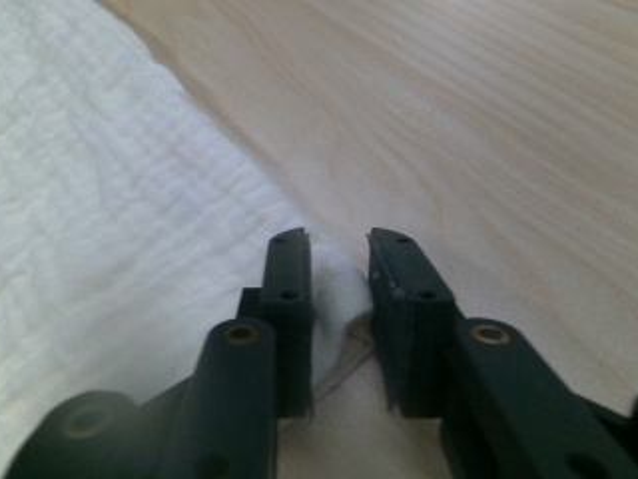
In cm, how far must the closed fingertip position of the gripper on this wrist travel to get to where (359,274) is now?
1.8

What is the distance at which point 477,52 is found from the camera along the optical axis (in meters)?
0.145

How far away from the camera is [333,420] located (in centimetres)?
8.8

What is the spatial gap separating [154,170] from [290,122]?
0.152 ft

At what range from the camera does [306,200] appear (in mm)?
126

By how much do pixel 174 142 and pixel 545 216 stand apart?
106mm

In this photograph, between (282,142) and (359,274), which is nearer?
(359,274)

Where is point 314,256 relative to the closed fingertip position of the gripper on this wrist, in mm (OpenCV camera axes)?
(-5, -3, -14)

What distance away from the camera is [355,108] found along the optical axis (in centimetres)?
14.2

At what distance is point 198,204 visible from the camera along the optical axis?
116 millimetres

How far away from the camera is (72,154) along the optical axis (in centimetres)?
13.5

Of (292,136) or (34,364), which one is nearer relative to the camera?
(34,364)

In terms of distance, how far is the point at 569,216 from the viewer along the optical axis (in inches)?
4.50

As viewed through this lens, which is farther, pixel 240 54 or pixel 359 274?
pixel 240 54

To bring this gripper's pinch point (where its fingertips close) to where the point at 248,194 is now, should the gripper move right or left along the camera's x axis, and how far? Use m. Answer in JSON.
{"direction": "left", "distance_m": 0.023}

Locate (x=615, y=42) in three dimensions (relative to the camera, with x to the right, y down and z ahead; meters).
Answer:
(0.093, -0.062, 0.139)

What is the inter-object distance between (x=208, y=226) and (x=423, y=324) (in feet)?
0.210

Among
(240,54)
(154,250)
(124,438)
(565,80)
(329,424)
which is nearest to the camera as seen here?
(124,438)

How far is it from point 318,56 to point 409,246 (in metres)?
0.098

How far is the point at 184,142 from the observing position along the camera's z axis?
0.422 feet

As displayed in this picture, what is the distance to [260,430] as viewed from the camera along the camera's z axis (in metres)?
0.048

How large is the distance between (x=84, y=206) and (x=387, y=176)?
87 millimetres

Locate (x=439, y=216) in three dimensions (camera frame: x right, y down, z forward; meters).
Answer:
(0.033, -0.006, 0.120)

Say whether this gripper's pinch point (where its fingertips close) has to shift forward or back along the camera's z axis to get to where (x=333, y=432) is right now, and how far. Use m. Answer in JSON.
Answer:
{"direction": "back", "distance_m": 0.023}

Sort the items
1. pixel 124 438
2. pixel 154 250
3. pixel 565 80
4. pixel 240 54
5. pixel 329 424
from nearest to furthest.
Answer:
1. pixel 124 438
2. pixel 329 424
3. pixel 154 250
4. pixel 565 80
5. pixel 240 54

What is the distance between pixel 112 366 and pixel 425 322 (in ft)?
0.227

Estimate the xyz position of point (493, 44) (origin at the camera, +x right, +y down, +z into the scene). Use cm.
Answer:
(5.8, -6.5, 14.6)
